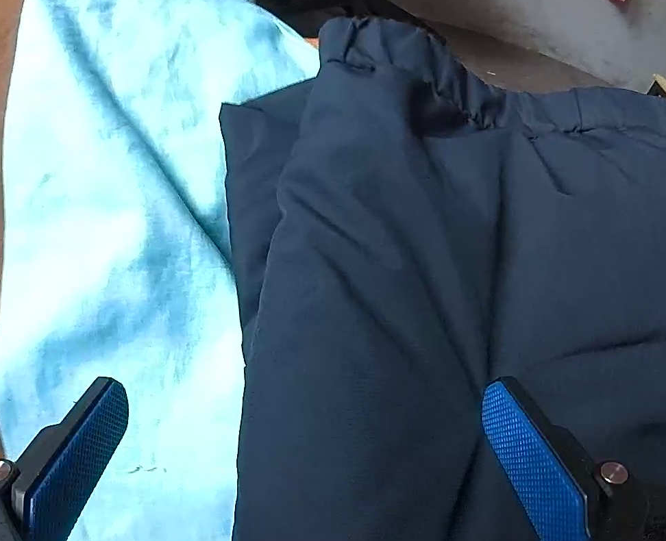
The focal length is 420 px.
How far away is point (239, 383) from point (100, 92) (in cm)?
16.0

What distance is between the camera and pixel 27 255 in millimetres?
152

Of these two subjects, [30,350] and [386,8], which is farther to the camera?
[386,8]

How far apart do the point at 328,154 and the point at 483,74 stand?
57.07 inches

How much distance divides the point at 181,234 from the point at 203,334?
0.043 meters

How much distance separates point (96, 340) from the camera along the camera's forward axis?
0.149 meters

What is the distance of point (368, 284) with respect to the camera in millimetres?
145

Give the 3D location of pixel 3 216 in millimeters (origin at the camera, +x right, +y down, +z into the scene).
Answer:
(-156, -26, 155)

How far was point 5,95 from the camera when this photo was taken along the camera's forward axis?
16.3cm

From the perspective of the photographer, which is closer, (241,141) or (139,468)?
(139,468)

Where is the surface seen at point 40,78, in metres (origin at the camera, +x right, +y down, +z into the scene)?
(-0.156, -0.104, 0.169)

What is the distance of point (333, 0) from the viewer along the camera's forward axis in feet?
3.755

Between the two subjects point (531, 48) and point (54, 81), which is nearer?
point (54, 81)

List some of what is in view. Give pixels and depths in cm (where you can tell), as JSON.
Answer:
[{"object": "dark jacket", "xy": [503, 279]}, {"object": "blanket", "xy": [107, 224], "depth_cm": 15.9}]

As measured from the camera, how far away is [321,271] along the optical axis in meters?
0.146

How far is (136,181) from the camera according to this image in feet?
0.546

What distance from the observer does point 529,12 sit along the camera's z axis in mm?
1428

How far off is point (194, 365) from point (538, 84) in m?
1.723
